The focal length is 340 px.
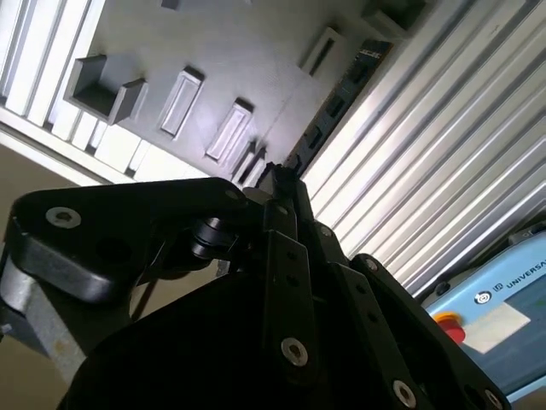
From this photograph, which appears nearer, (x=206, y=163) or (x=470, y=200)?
(x=206, y=163)

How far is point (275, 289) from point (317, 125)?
9.9 cm

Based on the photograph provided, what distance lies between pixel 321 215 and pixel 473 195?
153mm

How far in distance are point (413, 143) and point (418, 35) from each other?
0.090m

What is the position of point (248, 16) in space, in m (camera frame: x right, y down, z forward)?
(-0.018, -0.142, 0.253)

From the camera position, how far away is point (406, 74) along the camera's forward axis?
28.2 cm

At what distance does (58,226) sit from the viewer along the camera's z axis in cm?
6.9

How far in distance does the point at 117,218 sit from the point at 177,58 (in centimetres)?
22.6

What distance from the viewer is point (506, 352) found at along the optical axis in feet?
1.285

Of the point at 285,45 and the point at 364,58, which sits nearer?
the point at 364,58

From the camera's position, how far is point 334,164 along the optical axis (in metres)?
0.319

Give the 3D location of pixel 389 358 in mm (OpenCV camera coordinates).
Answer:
(24, 32, 69)

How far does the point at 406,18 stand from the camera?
0.801ft

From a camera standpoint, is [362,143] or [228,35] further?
[362,143]

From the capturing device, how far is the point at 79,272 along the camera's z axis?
0.210 ft

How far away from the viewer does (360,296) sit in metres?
0.086

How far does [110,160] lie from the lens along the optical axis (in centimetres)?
31.4

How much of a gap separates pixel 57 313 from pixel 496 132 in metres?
0.354

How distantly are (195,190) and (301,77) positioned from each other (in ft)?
0.667

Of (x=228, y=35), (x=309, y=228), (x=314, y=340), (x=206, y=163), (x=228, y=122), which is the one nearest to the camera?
(x=314, y=340)

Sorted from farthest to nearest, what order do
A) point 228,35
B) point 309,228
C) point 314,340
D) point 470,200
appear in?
1. point 470,200
2. point 228,35
3. point 309,228
4. point 314,340

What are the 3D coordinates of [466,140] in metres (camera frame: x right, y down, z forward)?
(0.178, -0.059, 0.307)

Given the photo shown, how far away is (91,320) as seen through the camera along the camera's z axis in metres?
0.065
